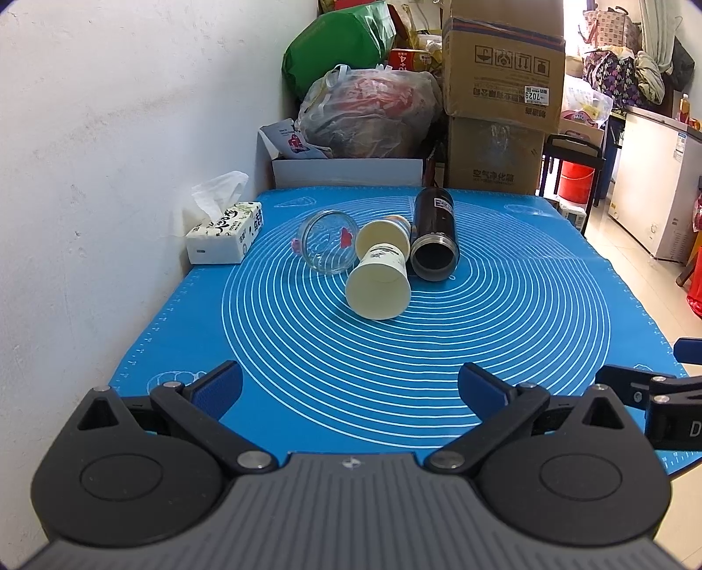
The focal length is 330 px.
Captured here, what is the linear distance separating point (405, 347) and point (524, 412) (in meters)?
0.254

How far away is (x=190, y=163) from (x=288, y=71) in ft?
1.818

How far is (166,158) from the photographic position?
40.0cm

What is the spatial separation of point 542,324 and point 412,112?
627 mm

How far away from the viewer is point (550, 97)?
0.530 meters

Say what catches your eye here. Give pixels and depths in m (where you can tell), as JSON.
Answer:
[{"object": "clear glass cup", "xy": [327, 248]}, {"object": "black flask", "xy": [433, 241], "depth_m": 0.386}, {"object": "blue mat", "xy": [505, 333], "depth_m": 0.334}, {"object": "white paper cup", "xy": [380, 285], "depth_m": 0.345}, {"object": "tissue box", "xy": [224, 233], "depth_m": 0.453}, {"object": "white wall", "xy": [110, 154], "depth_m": 0.287}]

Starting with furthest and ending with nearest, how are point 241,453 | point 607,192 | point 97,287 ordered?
point 607,192 → point 97,287 → point 241,453

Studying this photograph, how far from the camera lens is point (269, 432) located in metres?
0.251

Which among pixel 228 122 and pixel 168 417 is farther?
pixel 228 122

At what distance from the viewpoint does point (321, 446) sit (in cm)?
24.0

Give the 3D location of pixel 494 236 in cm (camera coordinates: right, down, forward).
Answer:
(24.8, -8.8, 52.8)

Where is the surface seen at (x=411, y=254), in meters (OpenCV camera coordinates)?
(0.074, -0.041, 0.402)

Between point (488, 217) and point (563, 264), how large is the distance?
19.1cm

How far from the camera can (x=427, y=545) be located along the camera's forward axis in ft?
0.125

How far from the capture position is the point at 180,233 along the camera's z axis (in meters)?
0.461

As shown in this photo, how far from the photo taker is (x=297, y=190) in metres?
0.757

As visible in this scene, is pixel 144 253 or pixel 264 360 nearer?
pixel 264 360

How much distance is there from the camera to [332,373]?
0.998 feet
